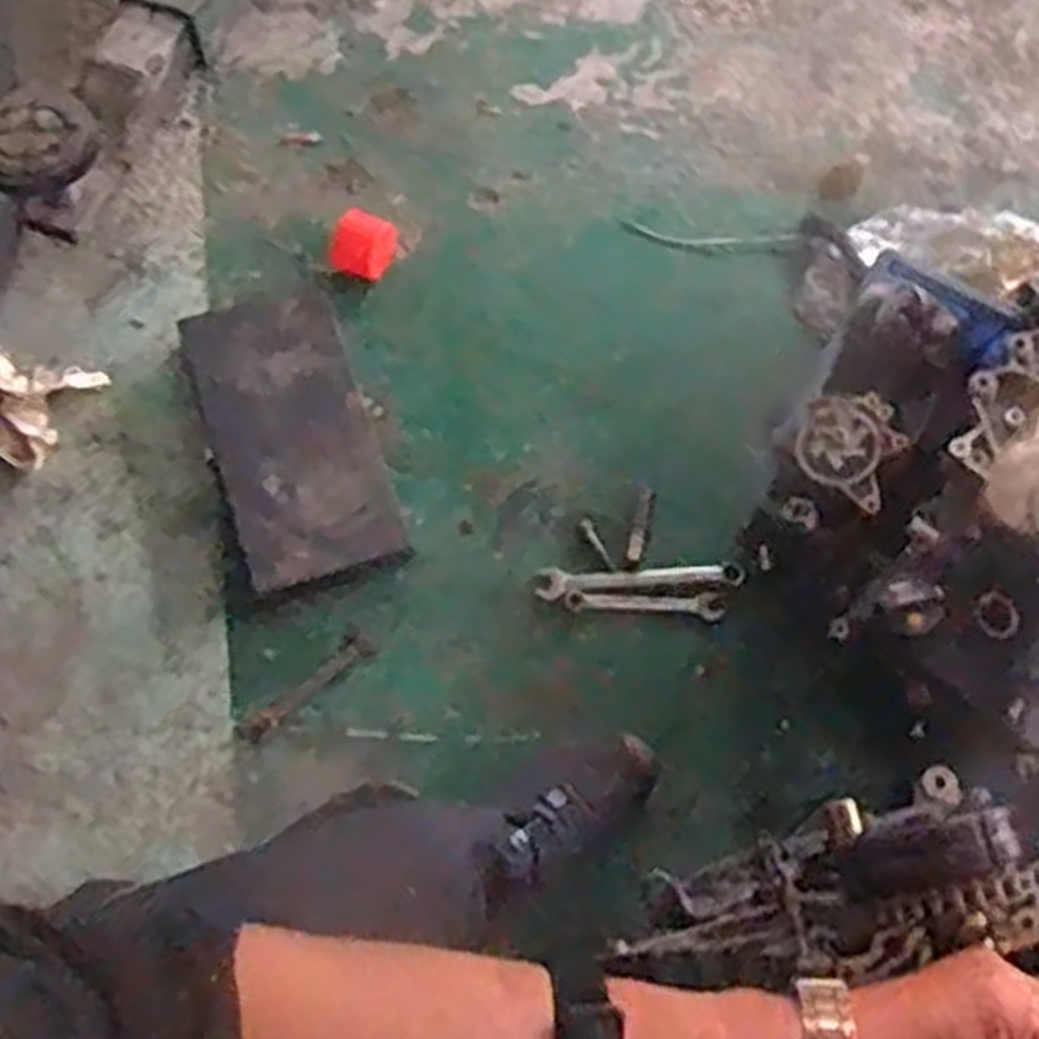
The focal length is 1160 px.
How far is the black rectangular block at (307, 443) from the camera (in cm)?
117.9
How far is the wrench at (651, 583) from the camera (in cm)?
116.5
